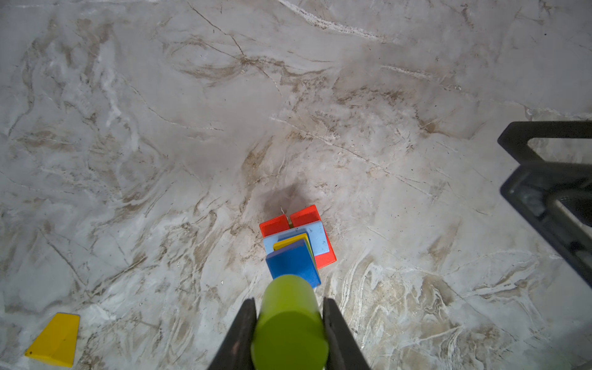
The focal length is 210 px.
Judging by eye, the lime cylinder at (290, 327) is 80 mm from the camera.
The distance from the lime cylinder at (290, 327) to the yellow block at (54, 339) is 335 mm.
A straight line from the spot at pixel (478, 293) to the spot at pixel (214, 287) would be 331 mm long.
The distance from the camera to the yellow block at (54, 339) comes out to 240 mm.
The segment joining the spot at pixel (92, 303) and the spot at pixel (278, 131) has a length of 309 mm.
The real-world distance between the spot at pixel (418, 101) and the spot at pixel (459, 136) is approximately 68 mm.
